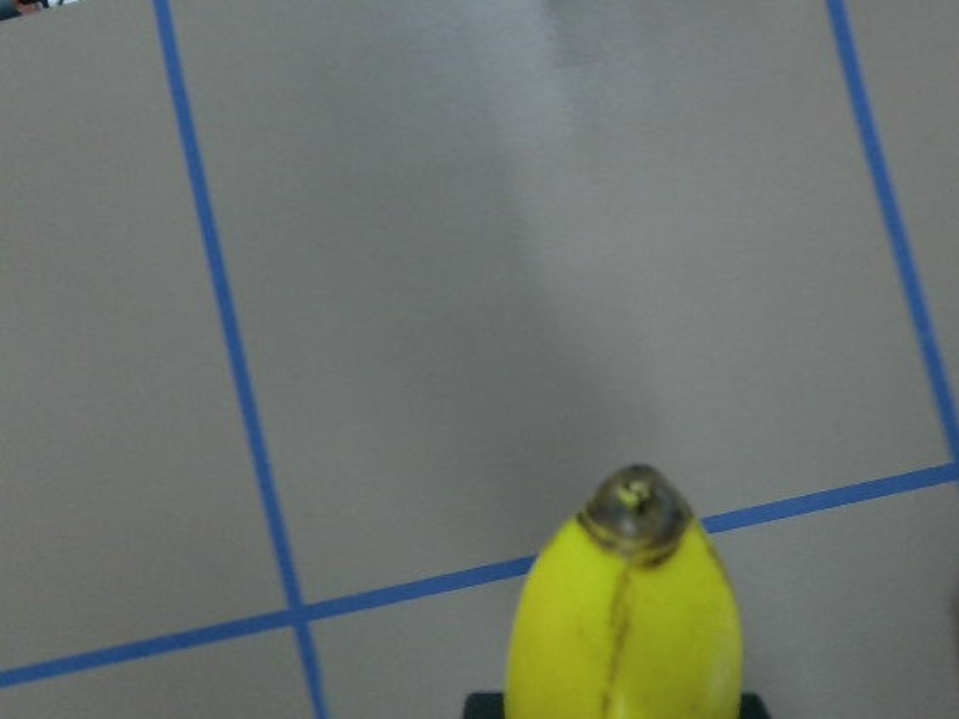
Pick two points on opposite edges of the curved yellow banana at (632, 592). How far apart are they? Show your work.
Physical size ≈ 4.1 cm
Edge pixels: (522, 592), (732, 592)
Size in the image = 732 - 522 = 210 px
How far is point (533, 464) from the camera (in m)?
0.45
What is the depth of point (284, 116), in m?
0.47
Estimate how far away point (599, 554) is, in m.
0.14
